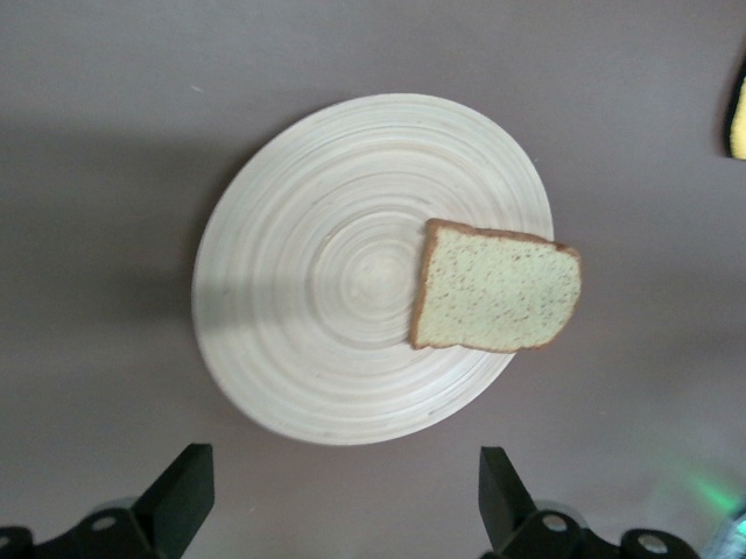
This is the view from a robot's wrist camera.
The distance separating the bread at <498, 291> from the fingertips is 25.7 centimetres.
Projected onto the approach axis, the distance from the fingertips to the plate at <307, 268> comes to 19.3 centimetres.
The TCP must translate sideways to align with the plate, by 4.4 centimetres to the left.
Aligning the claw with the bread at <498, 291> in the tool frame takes 11.4 centimetres to the right and 3.6 centimetres up.
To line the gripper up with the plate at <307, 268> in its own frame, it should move 4.4 centimetres to the left and 5.8 centimetres up.
